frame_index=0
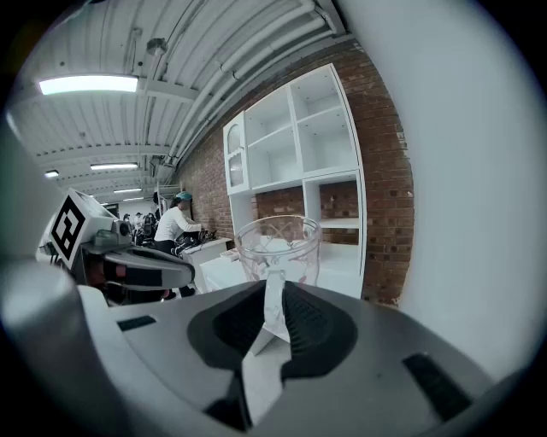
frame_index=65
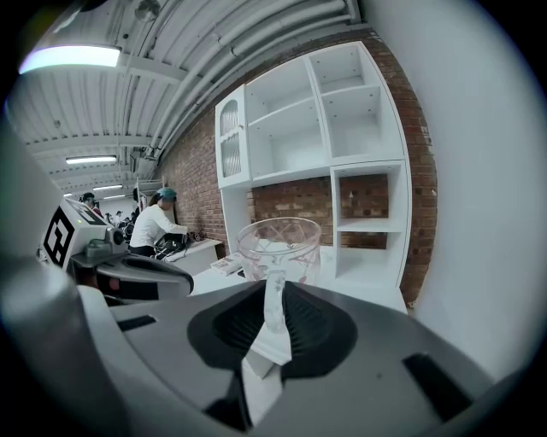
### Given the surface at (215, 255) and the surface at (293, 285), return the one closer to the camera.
The nearer one is the surface at (293, 285).

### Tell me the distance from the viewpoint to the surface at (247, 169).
Looks like 0.678m.

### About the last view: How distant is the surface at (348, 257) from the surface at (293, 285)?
Around 0.760m, point to point.

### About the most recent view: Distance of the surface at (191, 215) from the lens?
That's 1.906m.

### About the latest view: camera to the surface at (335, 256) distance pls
0.521m.

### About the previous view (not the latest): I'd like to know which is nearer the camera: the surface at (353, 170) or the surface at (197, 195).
The surface at (353, 170), it seems.

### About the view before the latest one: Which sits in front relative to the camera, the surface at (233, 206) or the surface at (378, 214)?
The surface at (378, 214) is in front.

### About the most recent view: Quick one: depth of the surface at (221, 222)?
The camera is 1.430m from the surface at (221, 222).

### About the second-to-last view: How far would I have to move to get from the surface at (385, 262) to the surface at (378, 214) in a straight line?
Looks like 0.338m.

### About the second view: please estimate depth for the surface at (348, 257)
It's 0.700m away.

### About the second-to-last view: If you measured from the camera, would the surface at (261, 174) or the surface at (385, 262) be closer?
The surface at (385, 262) sits closer.

